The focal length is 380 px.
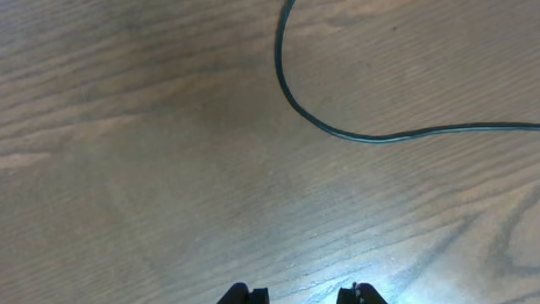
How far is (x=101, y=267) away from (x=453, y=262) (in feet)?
0.88

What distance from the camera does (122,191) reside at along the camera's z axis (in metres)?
0.30

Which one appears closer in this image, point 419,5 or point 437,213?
point 437,213

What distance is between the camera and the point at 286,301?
0.28 metres

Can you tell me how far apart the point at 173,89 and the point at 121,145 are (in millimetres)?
59

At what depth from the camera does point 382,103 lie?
29.9cm

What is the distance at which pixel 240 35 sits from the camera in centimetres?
31.0

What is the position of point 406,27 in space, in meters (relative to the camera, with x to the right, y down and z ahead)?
(0.113, -0.102, 0.307)

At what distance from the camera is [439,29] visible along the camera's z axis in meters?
0.30

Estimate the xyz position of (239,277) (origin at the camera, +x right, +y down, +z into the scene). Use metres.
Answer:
(-0.023, 0.095, 0.285)

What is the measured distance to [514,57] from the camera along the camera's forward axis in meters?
0.30

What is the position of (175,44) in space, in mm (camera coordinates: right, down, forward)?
(-74, -84, 311)

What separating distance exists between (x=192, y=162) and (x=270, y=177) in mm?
61

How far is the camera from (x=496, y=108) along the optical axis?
0.29m

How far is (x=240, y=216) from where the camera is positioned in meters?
0.29

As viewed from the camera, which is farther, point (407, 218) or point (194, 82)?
point (194, 82)

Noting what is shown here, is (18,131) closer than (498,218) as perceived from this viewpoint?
No

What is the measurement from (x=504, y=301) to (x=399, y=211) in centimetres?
10.9

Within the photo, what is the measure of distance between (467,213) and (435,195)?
0.03m

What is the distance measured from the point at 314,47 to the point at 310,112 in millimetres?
54

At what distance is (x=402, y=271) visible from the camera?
11.06 inches
